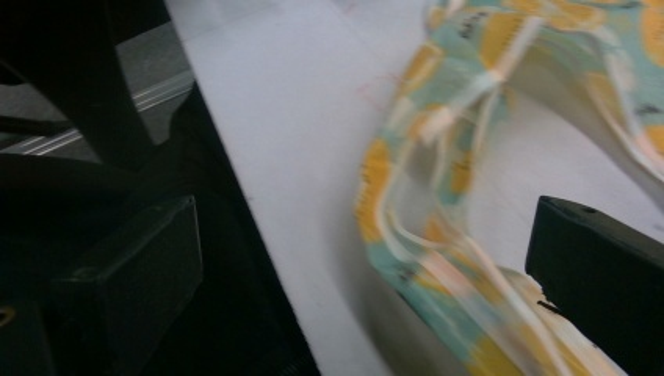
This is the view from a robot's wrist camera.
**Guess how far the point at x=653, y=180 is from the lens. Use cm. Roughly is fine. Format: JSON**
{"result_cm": 15}

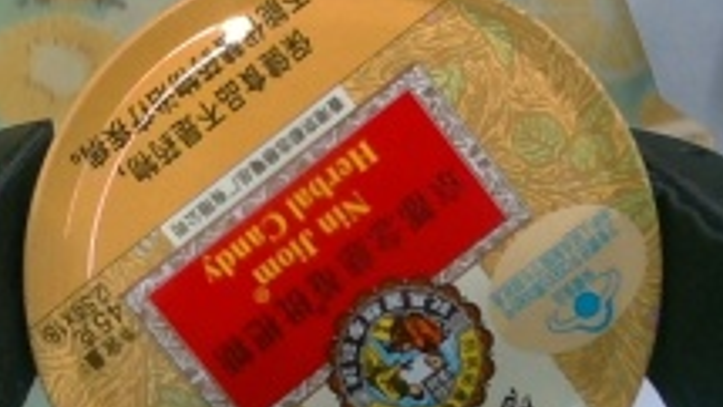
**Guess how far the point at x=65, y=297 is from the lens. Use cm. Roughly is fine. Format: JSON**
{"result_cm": 7}

